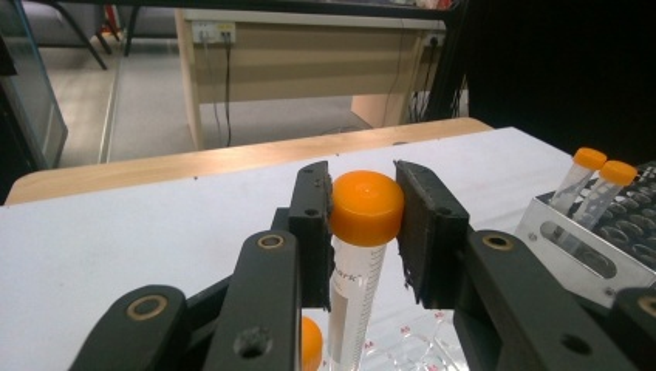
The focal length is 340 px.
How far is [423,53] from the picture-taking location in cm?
177.5

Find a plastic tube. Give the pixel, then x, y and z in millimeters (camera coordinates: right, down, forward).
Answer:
(351,299), at (8, 38, 112)

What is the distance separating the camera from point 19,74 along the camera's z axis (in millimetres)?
1201

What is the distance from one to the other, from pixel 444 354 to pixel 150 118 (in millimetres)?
2335

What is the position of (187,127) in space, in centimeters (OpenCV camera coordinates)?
(-86.6, -36.0, 207.7)

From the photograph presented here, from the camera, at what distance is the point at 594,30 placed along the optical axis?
3.288 feet

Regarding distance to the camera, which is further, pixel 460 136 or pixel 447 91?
pixel 447 91

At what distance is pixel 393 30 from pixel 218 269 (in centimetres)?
164.7

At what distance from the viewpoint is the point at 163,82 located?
8.941 feet

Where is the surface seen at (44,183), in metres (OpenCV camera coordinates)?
(-0.346, -0.003, 0.407)

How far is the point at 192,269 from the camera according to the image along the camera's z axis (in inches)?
11.63

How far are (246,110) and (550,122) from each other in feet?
5.806

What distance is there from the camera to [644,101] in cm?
91.1

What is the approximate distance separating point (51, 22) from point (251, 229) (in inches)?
128.59

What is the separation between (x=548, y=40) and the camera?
1143mm

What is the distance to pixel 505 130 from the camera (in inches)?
25.37

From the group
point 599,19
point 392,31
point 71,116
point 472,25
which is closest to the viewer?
point 599,19

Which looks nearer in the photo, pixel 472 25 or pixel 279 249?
pixel 279 249
